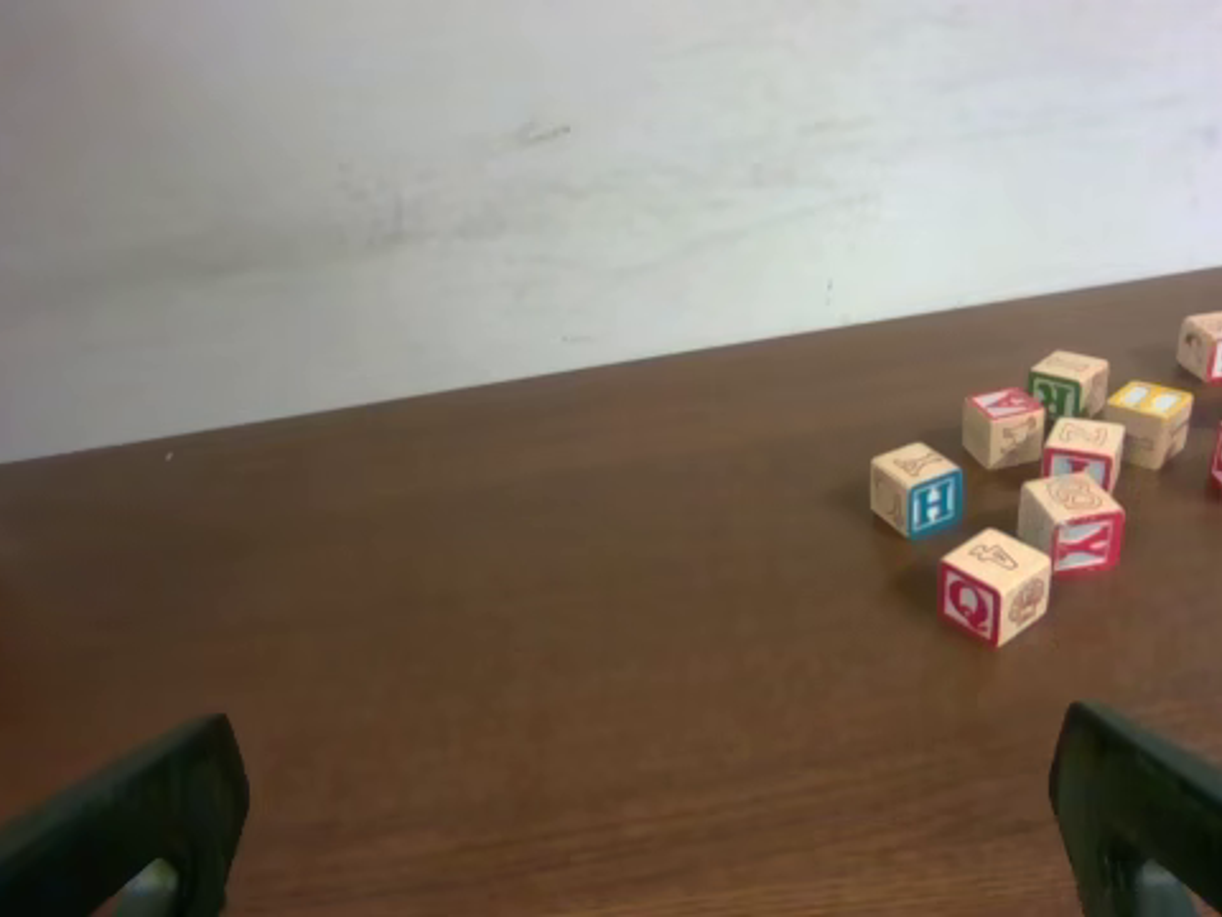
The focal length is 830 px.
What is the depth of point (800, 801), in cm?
28.4
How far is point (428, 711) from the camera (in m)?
0.348
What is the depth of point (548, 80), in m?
0.533
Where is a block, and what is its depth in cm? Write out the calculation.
Pixel: (994, 571)
Edge pixels: (941, 561), (1044, 612)
Size in the image = sqrt((1044 - 941)^2 + (612 - 561)^2) = 115 px
Actual size ≈ 4.6 cm
Distance from the camera = focal length * actual size / size in the image = 830 * 4.6 / 115 = 33.2 cm
